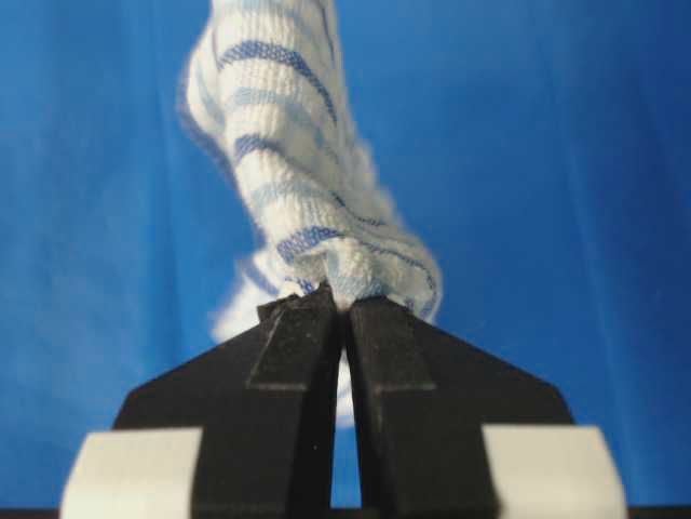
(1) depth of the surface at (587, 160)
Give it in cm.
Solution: approx. 46.4 centimetres
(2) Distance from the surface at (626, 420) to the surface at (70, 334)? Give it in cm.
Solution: approx. 35.9 centimetres
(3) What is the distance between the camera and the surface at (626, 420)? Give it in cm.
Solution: approx. 43.5 centimetres
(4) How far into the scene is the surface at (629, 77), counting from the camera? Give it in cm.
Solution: approx. 45.2 centimetres
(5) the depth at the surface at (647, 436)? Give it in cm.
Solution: approx. 42.9 centimetres
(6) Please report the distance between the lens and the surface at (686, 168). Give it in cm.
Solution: approx. 43.6 centimetres
